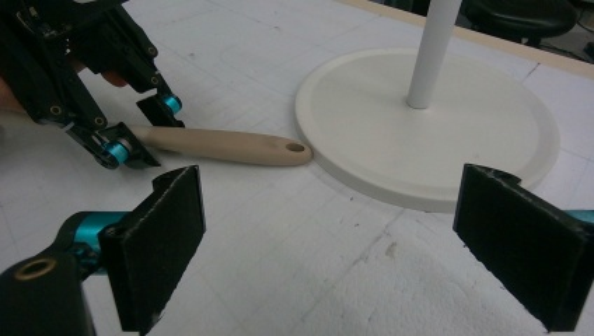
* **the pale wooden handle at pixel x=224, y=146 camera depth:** 216 millimetres
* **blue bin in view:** No
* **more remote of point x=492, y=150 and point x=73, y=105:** Point x=492, y=150
